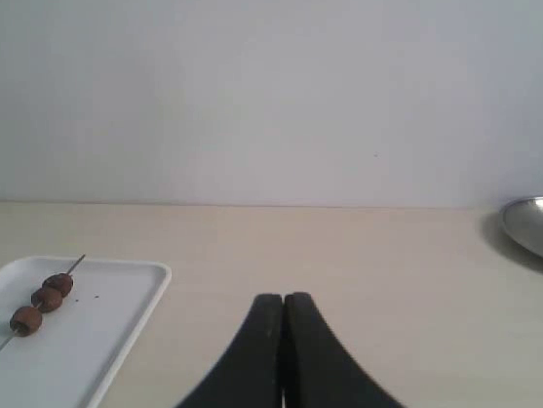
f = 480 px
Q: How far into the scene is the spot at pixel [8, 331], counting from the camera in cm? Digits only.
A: 45.7
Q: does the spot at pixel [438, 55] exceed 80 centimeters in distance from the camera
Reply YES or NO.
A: NO.
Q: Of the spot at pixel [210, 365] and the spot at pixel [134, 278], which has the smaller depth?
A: spot at pixel [210, 365]
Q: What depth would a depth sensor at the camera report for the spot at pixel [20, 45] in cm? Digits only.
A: 62.6
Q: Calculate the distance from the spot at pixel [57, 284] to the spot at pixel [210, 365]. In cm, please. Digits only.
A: 18.6
